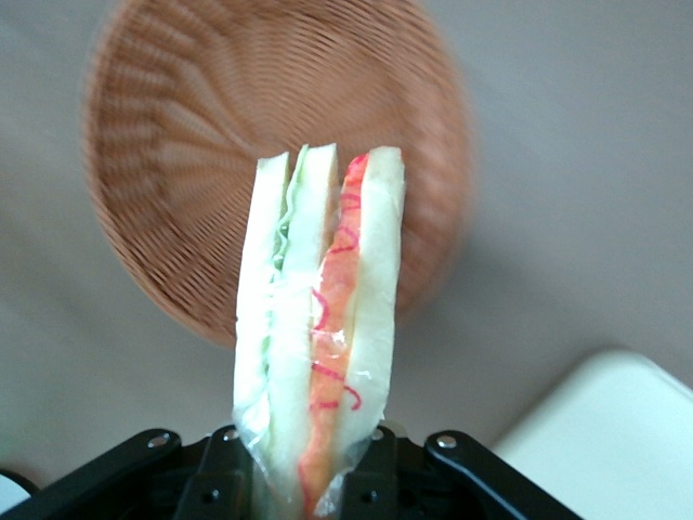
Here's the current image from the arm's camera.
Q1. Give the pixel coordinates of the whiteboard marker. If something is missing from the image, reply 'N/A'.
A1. N/A

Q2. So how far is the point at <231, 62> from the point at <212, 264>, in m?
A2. 0.167 m.

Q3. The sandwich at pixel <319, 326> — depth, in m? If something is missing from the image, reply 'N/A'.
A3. 0.110 m.

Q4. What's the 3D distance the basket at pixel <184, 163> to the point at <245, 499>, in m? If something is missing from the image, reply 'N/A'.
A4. 0.328 m.

